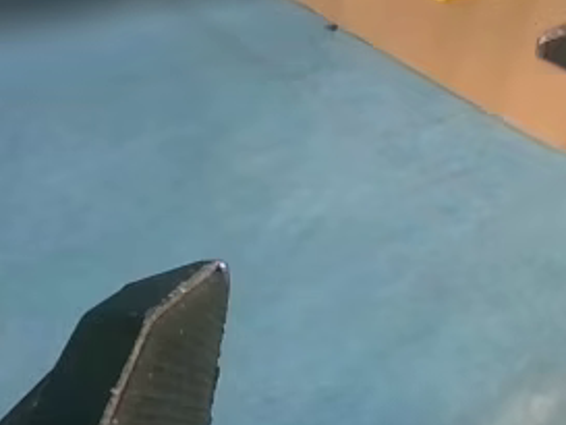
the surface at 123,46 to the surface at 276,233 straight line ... 148 mm
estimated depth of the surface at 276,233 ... 284 mm
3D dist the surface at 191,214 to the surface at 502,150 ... 156 mm
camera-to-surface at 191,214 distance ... 284 mm
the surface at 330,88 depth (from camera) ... 384 mm
